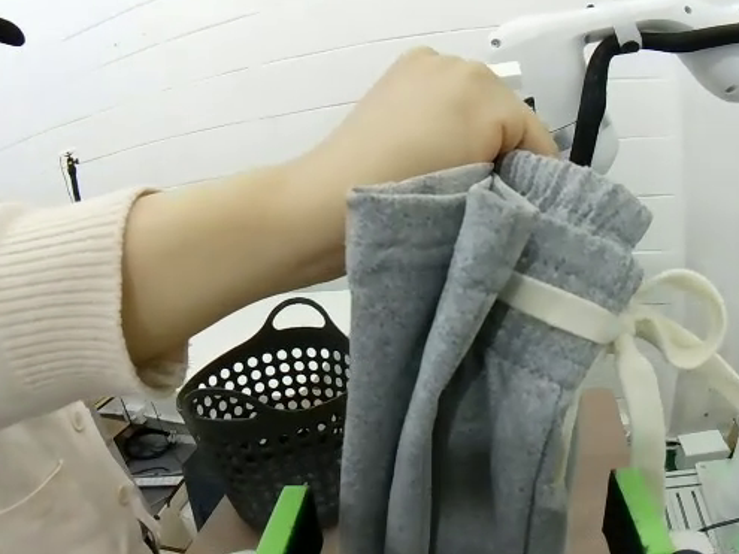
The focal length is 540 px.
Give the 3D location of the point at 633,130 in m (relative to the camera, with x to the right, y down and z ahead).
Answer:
(0.814, -0.469, 1.505)

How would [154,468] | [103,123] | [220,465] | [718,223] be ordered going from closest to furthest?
1. [220,465]
2. [718,223]
3. [103,123]
4. [154,468]

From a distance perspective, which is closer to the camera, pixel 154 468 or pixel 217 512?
pixel 217 512

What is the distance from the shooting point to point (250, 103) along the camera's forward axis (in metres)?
1.844

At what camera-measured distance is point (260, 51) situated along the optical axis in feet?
5.845

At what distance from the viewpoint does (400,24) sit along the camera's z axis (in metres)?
1.670

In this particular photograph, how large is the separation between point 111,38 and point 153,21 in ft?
0.693

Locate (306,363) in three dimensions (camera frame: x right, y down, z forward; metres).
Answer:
(-0.093, 0.126, 0.780)

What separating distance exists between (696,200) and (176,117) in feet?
6.090

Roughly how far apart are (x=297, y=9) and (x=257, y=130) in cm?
45.5

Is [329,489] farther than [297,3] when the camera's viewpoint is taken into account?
No

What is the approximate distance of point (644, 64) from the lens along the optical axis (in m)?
1.430

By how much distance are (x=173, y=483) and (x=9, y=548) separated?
1.924 m

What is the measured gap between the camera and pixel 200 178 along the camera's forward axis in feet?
6.451

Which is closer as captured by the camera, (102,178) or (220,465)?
(220,465)

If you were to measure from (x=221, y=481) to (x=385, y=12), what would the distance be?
155.7 cm

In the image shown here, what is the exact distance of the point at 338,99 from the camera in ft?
5.841

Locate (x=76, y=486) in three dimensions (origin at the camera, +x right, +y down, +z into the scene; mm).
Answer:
(-342, 234, 528)

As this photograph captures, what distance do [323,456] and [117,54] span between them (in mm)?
1943

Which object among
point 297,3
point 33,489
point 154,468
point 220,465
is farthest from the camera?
point 154,468

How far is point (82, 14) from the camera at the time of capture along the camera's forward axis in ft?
6.075

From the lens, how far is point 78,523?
0.514 m

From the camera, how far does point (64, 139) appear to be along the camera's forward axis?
80.44 inches
